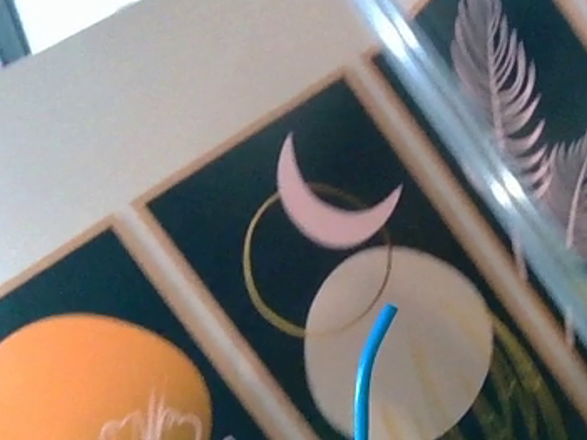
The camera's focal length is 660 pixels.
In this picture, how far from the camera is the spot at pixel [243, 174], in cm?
About 81.1 centimeters.
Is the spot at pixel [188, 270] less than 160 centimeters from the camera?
yep
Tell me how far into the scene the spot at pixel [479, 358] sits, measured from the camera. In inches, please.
Looks like 33.2 inches.
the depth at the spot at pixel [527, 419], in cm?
About 84.4 centimeters.
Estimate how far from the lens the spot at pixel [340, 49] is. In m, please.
The camera is 0.872 meters from the spot at pixel [340, 49].
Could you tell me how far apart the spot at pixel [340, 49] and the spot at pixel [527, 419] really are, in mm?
Roughly 547 millimeters in a straight line.
